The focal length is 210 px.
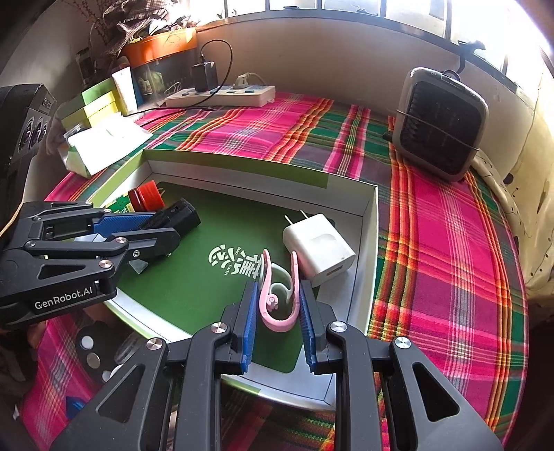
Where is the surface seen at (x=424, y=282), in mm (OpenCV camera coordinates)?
(116, 39, 133)

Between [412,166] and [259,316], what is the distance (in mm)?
259

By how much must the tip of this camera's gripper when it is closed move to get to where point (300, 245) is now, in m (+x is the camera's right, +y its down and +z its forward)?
(0.014, -0.029, 0.003)

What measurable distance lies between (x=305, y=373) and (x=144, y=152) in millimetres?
257

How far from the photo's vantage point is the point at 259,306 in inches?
4.26

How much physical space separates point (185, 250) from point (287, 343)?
101 millimetres

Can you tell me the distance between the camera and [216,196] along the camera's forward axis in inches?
7.44

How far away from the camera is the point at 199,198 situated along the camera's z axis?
0.188m

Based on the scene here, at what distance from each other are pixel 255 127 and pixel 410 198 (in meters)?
0.229

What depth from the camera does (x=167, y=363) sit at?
0.191 feet

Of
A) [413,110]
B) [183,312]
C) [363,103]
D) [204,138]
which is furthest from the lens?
[363,103]

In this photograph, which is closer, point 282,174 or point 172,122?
point 282,174

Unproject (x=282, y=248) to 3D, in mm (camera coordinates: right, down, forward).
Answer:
(5, 11, 154)

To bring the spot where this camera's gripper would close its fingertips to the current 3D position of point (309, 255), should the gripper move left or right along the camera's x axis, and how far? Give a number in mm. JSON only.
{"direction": "right", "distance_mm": 19}

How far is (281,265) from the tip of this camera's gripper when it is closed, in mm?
22

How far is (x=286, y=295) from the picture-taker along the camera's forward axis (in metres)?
0.119

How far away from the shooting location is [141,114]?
413 mm

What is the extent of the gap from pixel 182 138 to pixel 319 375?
1.056ft

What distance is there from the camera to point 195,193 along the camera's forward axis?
7.58 inches

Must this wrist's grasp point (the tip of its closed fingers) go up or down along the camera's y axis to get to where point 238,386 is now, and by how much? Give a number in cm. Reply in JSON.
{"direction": "down", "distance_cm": 2.8}

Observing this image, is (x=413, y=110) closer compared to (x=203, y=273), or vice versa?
(x=203, y=273)

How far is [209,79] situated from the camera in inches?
13.86

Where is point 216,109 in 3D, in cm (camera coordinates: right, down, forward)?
(-11.3, -23.4, 34.6)

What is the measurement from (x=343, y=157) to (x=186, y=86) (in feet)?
1.982

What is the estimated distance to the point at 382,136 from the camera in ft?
0.922

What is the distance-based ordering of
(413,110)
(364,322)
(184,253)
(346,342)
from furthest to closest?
(413,110)
(184,253)
(364,322)
(346,342)

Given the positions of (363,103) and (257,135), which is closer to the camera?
(257,135)
